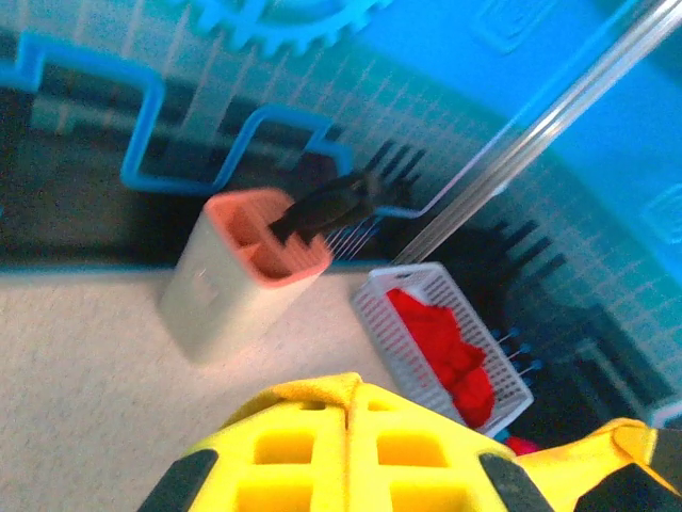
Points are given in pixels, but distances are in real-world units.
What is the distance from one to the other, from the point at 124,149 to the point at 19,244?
0.18 meters

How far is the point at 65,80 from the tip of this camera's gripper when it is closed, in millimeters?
414

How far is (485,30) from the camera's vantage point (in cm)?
54.0

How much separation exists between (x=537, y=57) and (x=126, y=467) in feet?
2.52

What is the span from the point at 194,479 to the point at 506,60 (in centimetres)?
68.6

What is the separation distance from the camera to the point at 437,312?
909 mm

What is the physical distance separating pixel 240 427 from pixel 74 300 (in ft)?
1.78

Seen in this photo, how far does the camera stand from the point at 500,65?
60.8cm

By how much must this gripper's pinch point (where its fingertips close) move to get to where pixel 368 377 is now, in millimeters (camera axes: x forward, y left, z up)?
(619, -45, -174)

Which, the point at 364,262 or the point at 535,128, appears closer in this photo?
the point at 535,128

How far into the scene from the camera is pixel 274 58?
1.445ft

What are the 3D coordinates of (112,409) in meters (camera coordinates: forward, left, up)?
(0.458, 0.255, -0.171)

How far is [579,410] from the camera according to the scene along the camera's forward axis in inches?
29.47

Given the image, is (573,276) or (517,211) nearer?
(573,276)

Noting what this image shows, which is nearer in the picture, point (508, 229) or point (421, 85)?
point (421, 85)

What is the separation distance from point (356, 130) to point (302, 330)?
1.085 feet

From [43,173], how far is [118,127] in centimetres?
9.2

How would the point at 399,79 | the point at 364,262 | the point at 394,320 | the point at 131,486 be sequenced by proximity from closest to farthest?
the point at 131,486, the point at 399,79, the point at 394,320, the point at 364,262

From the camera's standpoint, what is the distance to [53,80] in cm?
36.1

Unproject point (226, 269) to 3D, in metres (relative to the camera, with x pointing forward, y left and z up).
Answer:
(0.448, 0.124, -0.015)

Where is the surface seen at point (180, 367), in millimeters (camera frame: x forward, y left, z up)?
(534, 208, -145)

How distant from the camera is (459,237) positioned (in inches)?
36.33

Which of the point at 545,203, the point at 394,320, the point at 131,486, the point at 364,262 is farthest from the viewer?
the point at 364,262

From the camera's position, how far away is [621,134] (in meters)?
0.70

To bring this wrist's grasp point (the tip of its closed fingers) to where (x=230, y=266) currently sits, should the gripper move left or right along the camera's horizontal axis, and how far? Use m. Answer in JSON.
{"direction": "left", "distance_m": 0.119}

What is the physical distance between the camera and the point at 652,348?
67.0 centimetres

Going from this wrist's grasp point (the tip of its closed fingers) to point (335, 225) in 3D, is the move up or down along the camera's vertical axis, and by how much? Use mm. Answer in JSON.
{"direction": "up", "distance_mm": 67}
